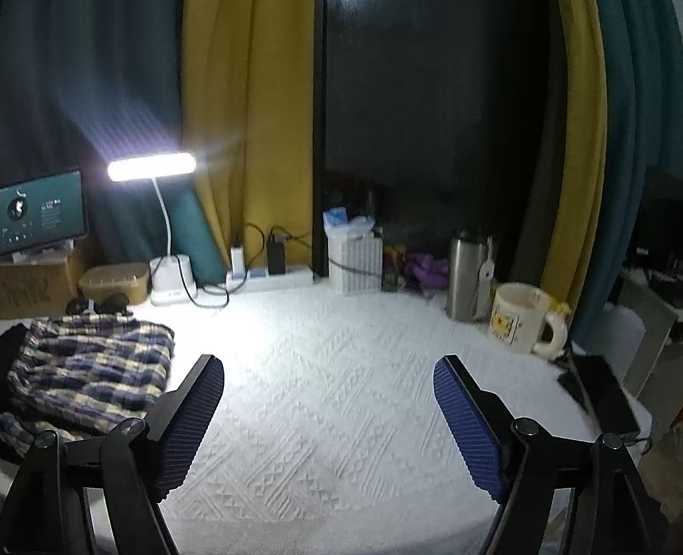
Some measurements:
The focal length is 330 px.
* **the spot at pixel (440, 49) to the spot at pixel (333, 345) depth separation:** 8.2 cm.
* **the spot at pixel (171, 206) depth:** 56.9 cm.
* **distance camera to the spot at pixel (189, 119):** 46.6 cm.
